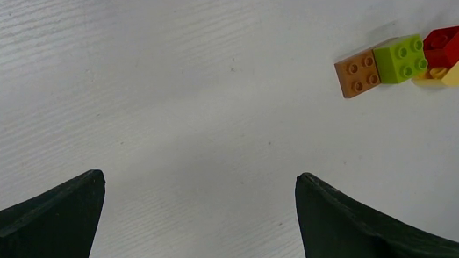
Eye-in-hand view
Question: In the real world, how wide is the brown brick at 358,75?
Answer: Close to 3.5cm.

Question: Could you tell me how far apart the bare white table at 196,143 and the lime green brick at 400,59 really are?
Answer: Straight line: 17.8cm.

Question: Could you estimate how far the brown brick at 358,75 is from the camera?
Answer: About 29.0cm from the camera.

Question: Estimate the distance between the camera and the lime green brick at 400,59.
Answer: Estimated at 27.4cm.

